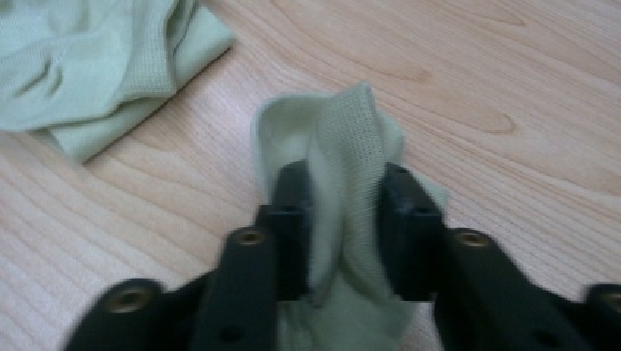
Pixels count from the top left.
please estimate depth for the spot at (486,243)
68 mm
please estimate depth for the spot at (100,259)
103 mm
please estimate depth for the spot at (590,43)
158 mm
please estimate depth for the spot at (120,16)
126 mm
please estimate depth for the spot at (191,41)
128 mm
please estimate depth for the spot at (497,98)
140 mm
